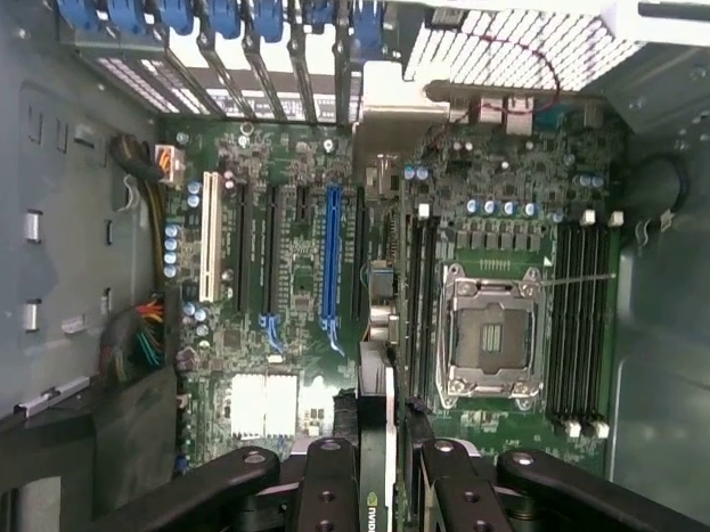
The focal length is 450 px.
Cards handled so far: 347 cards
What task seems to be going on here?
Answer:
Installing or removing a graphics card
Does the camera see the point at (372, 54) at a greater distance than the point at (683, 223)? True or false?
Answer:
False
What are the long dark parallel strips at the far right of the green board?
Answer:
They are memory module slots.
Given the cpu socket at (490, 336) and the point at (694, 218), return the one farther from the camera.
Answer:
cpu socket at (490, 336)
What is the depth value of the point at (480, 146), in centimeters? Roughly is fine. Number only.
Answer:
31
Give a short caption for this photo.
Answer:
Gripper working inside an open computer case
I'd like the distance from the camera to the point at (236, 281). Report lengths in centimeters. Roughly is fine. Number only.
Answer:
31
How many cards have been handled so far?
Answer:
347 cards
